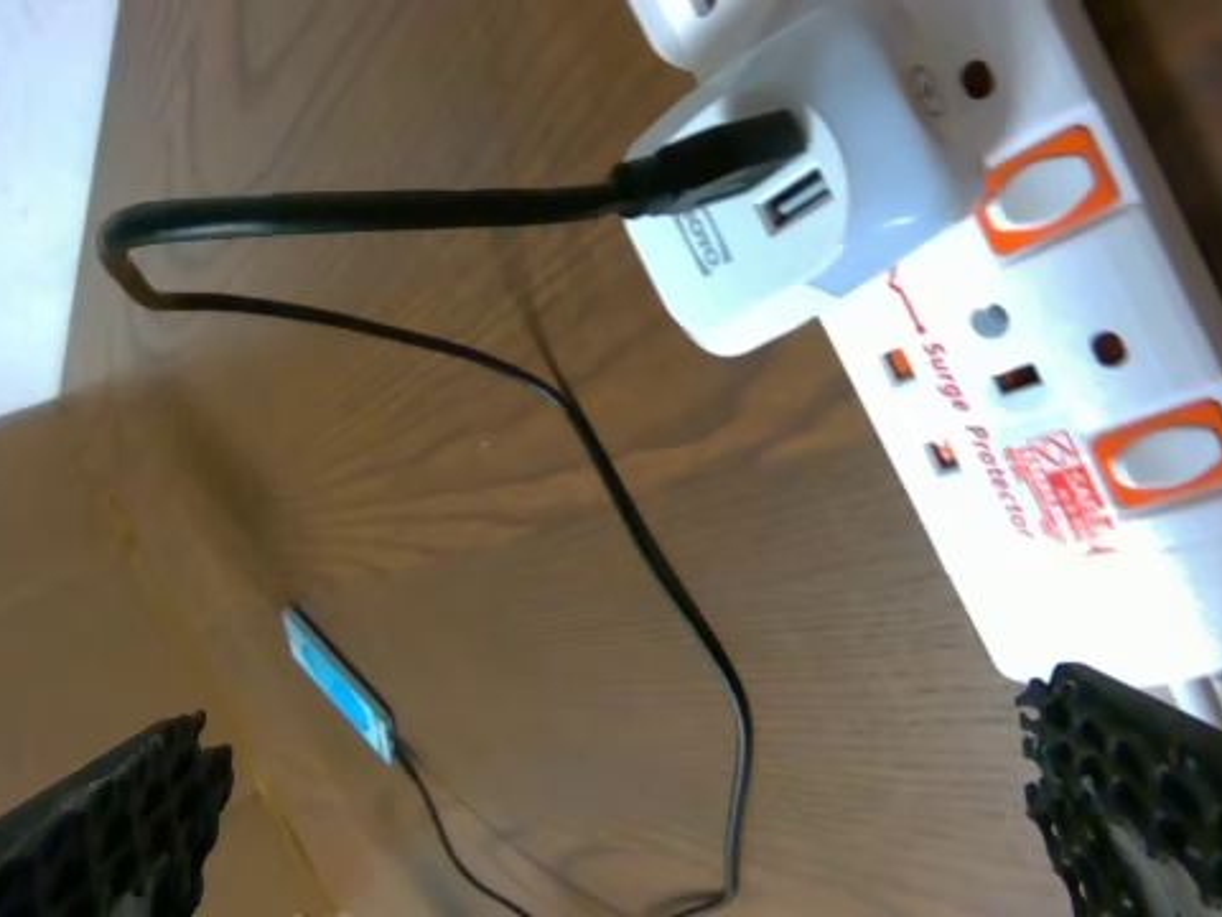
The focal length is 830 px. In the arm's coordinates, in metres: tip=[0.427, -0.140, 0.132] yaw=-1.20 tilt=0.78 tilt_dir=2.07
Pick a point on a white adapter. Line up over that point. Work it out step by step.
White adapter: pixel (754, 258)
Where the gripper would land: (996, 423)
Gap right in the image ≈ -0.039 m
Gap up in the image ≈ 0.033 m
Image right, in the arm's axes = (cos(yaw), sin(yaw)) = (cos(-1.20), sin(-1.20)) = (0.362, -0.932)
Image up, in the arm's axes = (-sin(yaw), cos(yaw)) = (0.932, 0.362)
Move = gap right × image right + gap up × image up = -0.039 × (0.362, -0.932) + 0.033 × (0.932, 0.362) = (0.017, 0.048) m
New position = tip + move = (0.427, -0.140) + (0.017, 0.048) = (0.444, -0.092) m
Length of the move = √(0.017² + 0.048²) = 0.051 m
Lined up before moving (within 0.02 m)? 0.051 ≥ 0.02, so no
